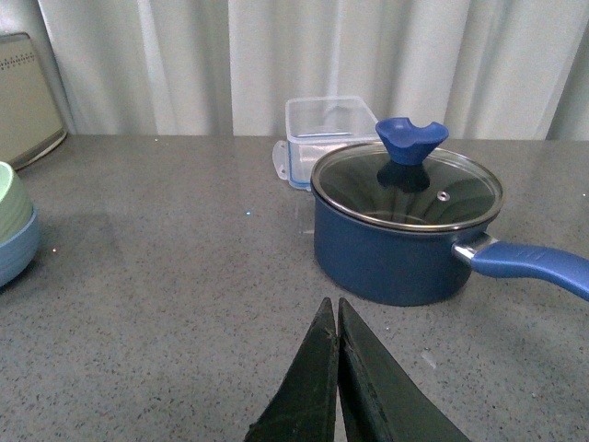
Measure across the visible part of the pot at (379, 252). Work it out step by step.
Actual size ≈ 14.4 cm
Opposite edges: (446, 129), (452, 295)
Apparent size = √((452 − 446)² + (295 − 129)²) = 166 px
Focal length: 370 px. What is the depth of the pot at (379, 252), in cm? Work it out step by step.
Distance = focal length × actual size / apparent size = 370 × 14.4 / 166 = 32.1 cm
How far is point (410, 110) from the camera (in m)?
0.666
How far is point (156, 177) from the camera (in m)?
0.552
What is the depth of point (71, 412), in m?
0.245
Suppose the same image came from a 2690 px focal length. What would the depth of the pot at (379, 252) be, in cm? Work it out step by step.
Distance = focal length × actual size / apparent size = 2690 × 14.4 / 166 = 233.3 cm
